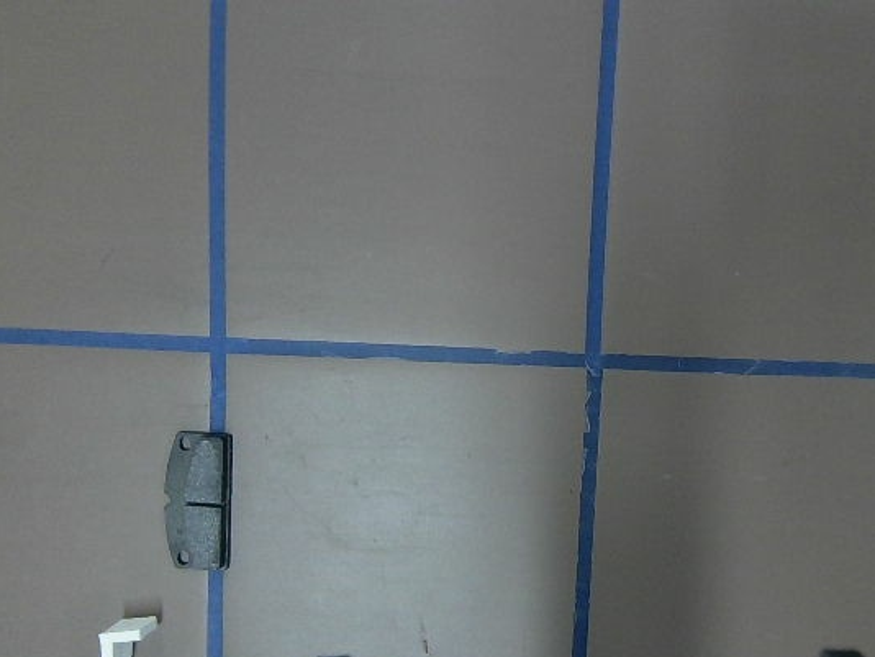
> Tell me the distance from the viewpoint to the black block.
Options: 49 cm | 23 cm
49 cm
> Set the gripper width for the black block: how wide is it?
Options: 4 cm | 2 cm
4 cm
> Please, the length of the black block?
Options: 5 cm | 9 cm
9 cm
